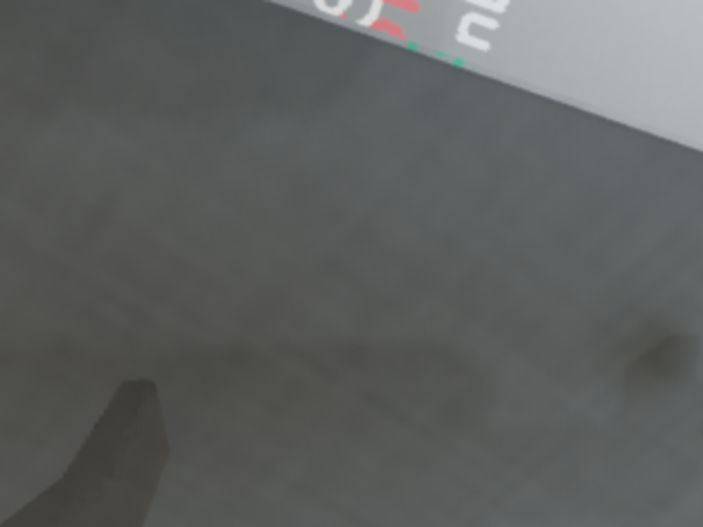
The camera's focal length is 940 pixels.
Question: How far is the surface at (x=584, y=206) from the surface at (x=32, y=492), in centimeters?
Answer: 9.1 centimeters

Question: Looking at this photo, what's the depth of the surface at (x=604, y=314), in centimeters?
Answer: 12.4 centimeters

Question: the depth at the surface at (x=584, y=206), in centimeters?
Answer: 11.6 centimeters

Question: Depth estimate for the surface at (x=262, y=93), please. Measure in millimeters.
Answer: 110 millimeters

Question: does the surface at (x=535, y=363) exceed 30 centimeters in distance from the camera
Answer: nope

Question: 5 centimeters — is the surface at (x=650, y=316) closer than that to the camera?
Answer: nope

